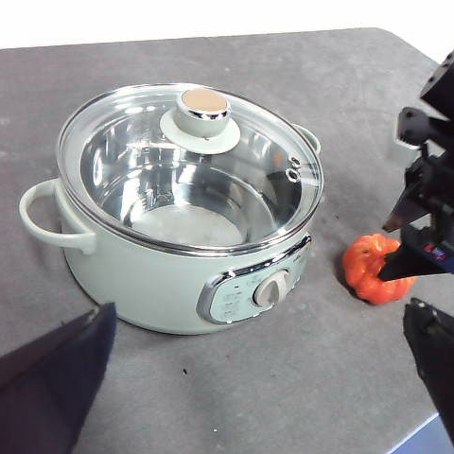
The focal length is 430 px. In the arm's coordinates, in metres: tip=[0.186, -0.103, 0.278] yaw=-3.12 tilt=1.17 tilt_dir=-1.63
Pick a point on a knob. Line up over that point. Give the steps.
Knob: pixel (270, 292)
Going straight down, the gripper lands: below the image
Error right in the image ≈ 0.046 m
Error up in the image ≈ 0.159 m
Image right, in the arm's axes = (cos(yaw), sin(yaw)) = (cos(-3.12), sin(-3.12)) = (-1.000, -0.022)
Image up, in the arm's axes = (-sin(yaw), cos(yaw)) = (0.022, -1.000)
Move = error right × image right + error up × image up = 0.046 × (-1.000, -0.022) + 0.159 × (0.022, -1.000) = (-0.043, -0.160) m
Target = tip + move = (0.186, -0.103) + (-0.043, -0.160) = (0.143, -0.263) m
Length of the move = √((-0.043)² + (-0.160)²) = 0.166 m
Lined up already (within 0.02 m)? 0.166 ≥ 0.02, so no
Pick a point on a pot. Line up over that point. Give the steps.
Pot: pixel (186, 191)
Going straight down, the gripper lands: below the image
Error right in the image ≈ -0.048 m
Error up in the image ≈ 0.331 m
Image right, in the arm's axes = (cos(yaw), sin(yaw)) = (cos(-3.12), sin(-3.12)) = (-1.000, -0.022)
Image up, in the arm's axes = (-sin(yaw), cos(yaw)) = (0.022, -1.000)
Move = error right × image right + error up × image up = -0.048 × (-1.000, -0.022) + 0.331 × (0.022, -1.000) = (0.055, -0.330) m
Target = tip + move = (0.186, -0.103) + (0.055, -0.330) = (0.241, -0.433) m
Length of the move = √(0.055² + (-0.330)²) = 0.335 m
Lined up already (within 0.02 m)? 0.335 ≥ 0.02, so no
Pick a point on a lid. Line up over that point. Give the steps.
Lid: pixel (183, 167)
Going straight down, the gripper lands: below the image
Error right in the image ≈ -0.054 m
Error up in the image ≈ 0.332 m
Image right, in the arm's axes = (cos(yaw), sin(yaw)) = (cos(-3.12), sin(-3.12)) = (-1.000, -0.022)
Image up, in the arm's axes = (-sin(yaw), cos(yaw)) = (0.022, -1.000)
Move = error right × image right + error up × image up = -0.054 × (-1.000, -0.022) + 0.332 × (0.022, -1.000) = (0.061, -0.331) m
Target = tip + move = (0.186, -0.103) + (0.061, -0.331) = (0.247, -0.434) m
Length of the move = √(0.061² + (-0.331)²) = 0.337 m
Lined up already (within 0.02 m)? 0.337 ≥ 0.02, so no
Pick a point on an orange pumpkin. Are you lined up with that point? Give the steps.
Orange pumpkin: pixel (363, 260)
Going straight down, the gripper lands: below the image
Error right in the image ≈ 0.161 m
Error up in the image ≈ 0.246 m
Image right, in the arm's axes = (cos(yaw), sin(yaw)) = (cos(-3.12), sin(-3.12)) = (-1.000, -0.022)
Image up, in the arm's axes = (-sin(yaw), cos(yaw)) = (0.022, -1.000)
Move = error right × image right + error up × image up = 0.161 × (-1.000, -0.022) + 0.246 × (0.022, -1.000) = (-0.156, -0.250) m
Target = tip + move = (0.186, -0.103) + (-0.156, -0.250) = (0.030, -0.353) m
Length of the move = √((-0.156)² + (-0.250)²) = 0.295 m
Lined up (within 0.02 m)? 0.295 ≥ 0.02, so no
